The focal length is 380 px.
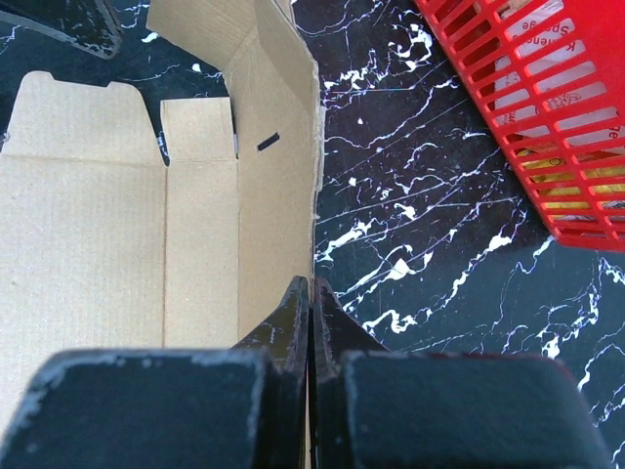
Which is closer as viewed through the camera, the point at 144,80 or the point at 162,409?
the point at 162,409

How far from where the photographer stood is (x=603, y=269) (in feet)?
1.31

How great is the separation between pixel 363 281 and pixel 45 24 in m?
0.24

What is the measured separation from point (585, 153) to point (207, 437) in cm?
33.8

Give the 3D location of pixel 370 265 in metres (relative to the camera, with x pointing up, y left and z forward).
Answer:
(-0.021, -0.042, 0.299)

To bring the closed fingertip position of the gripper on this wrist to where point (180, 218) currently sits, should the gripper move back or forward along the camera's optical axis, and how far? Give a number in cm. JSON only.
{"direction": "forward", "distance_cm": 10.0}

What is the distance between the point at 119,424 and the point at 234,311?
0.768ft

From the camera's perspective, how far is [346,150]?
11.63 inches

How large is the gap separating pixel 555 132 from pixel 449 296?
151 mm

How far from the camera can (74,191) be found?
22.8cm

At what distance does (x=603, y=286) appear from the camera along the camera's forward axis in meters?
0.40

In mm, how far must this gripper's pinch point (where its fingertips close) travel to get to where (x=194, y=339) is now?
135

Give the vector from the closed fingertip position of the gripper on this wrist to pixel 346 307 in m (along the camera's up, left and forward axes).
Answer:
(-0.032, -0.024, 0.141)

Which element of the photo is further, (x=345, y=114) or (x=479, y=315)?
(x=479, y=315)

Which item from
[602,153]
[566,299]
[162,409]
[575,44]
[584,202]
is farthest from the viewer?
[566,299]

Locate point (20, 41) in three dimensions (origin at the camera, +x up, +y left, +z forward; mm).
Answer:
(115, 172, 221)

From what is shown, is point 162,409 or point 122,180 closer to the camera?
point 162,409

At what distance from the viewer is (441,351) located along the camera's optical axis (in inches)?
12.61

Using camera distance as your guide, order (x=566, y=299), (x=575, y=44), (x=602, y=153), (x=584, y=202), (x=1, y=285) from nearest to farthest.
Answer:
(x=1, y=285) → (x=575, y=44) → (x=602, y=153) → (x=584, y=202) → (x=566, y=299)

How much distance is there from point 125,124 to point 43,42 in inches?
2.48

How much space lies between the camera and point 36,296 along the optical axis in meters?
0.22

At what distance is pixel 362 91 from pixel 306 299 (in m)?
0.23

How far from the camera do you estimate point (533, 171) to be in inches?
12.89

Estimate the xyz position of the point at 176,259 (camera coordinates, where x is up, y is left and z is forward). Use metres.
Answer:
(-0.013, 0.091, 0.247)

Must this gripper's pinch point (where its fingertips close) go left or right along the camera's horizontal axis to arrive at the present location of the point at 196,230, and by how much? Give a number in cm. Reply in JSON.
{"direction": "left", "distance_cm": 7.7}

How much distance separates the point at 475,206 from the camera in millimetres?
340

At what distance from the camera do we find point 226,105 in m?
0.25
